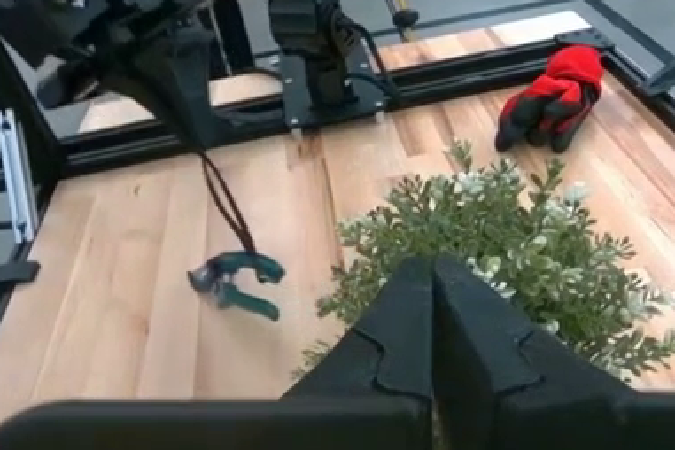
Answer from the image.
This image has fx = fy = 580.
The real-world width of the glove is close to 7.3 cm.
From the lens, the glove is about 62.1 cm away.
